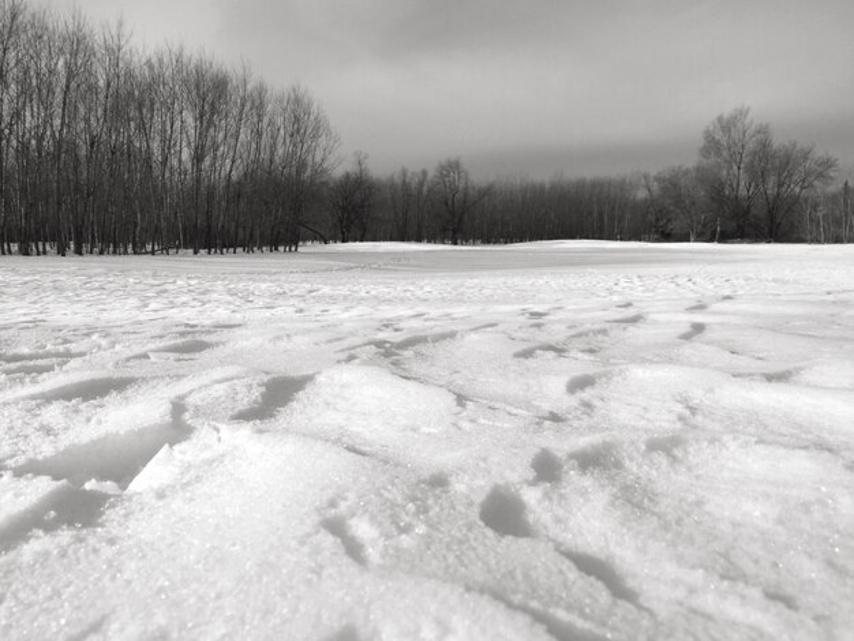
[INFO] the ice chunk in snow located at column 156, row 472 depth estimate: 117.3 cm
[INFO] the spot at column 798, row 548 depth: 94.9 cm
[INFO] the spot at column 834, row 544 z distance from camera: 95.6 cm
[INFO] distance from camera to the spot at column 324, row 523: 98.8 cm
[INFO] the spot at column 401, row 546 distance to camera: 94.3 cm
